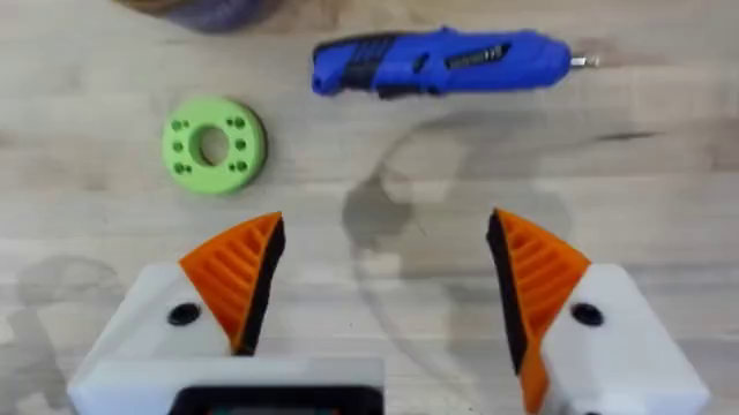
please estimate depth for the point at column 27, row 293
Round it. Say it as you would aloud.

forty-two centimetres

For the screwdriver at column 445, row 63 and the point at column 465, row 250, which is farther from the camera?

the point at column 465, row 250

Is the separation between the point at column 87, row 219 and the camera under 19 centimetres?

no

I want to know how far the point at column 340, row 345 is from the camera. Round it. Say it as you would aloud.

thirty-nine centimetres

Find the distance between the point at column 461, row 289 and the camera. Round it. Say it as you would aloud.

thirty-eight centimetres

